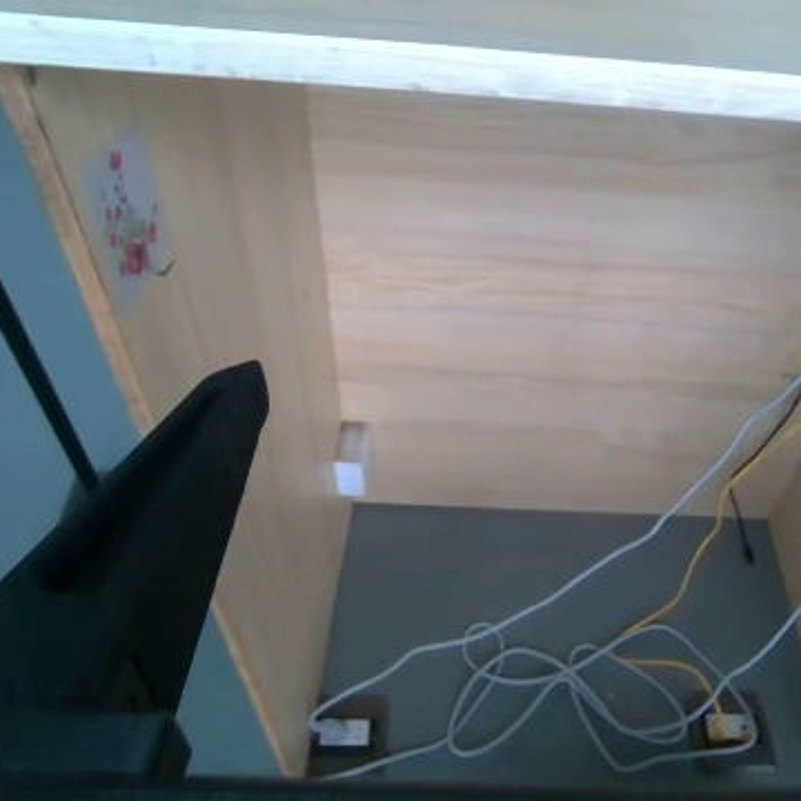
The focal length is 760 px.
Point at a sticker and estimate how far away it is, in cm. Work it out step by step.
Pixel: (132, 252)
Edge pixels: (109, 147), (141, 285)
Apparent span = sqrt((141 - 109)**2 + (285 - 147)**2) = 142 px
Physical span ~ 7.1 cm
Depth = focal length * physical span / apparent span = 760 * 7.1 / 142 = 38.0 cm
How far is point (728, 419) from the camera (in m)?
1.18
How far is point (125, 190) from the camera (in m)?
0.37
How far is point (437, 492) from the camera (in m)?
1.29
